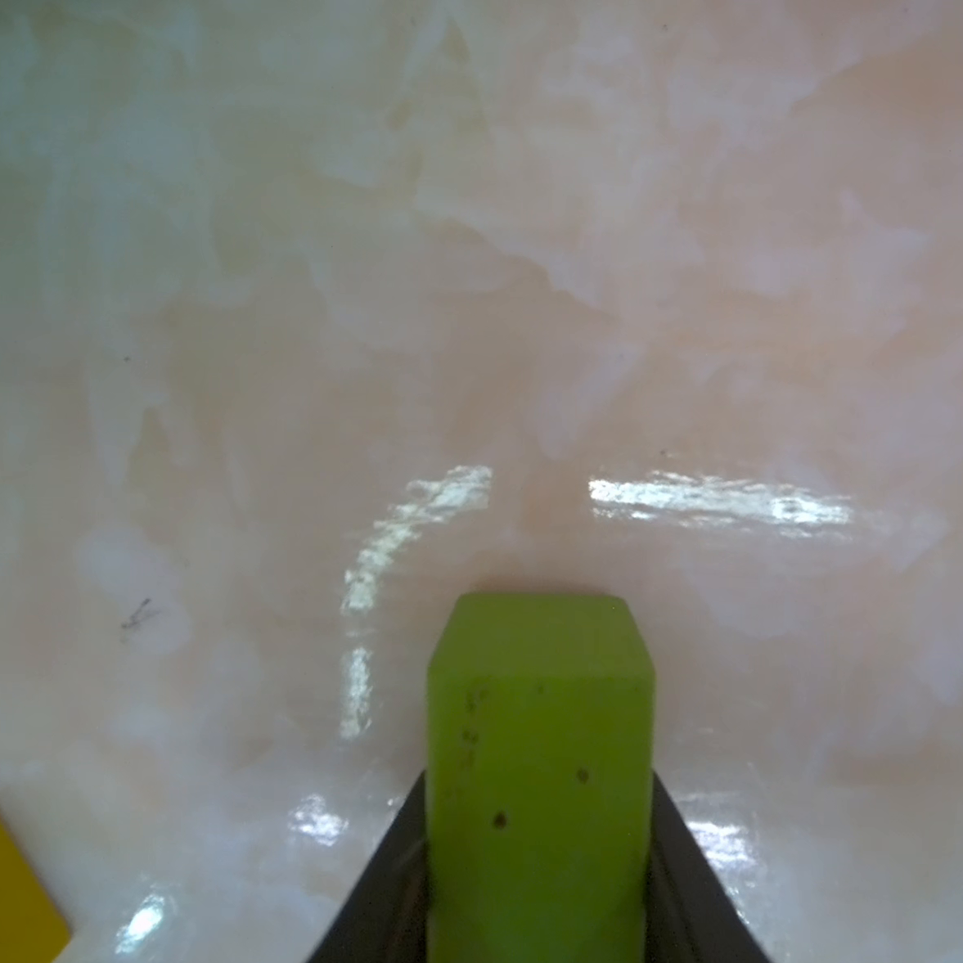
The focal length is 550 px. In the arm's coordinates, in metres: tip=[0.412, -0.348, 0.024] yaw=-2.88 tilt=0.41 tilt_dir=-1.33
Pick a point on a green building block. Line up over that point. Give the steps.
Green building block: pixel (541, 749)
Spot straight below the gripper: (540, 792)
Error right in the picture ≈ 0.000 m
Error up in the picture ≈ 0.020 m
Picture right, in the arm's axes = (cos(yaw), sin(yaw)) = (cos(-2.88), sin(-2.88)) = (-0.966, -0.259)
Picture up, in the arm's axes = (-sin(yaw), cos(yaw)) = (0.259, -0.966)
Move = error right · picture right + error up · picture up = 0.000 · (-0.966, -0.259) + 0.020 · (0.259, -0.966) = (0.005, -0.019) m
New position = tip + move = (0.412, -0.348) + (0.005, -0.019) = (0.417, -0.367) m
Length of the move = √(0.005² + (-0.019)²) = 0.01965 m
Lined up to begin with (within 0.02 m)? 0.01965 < 0.02, so yes
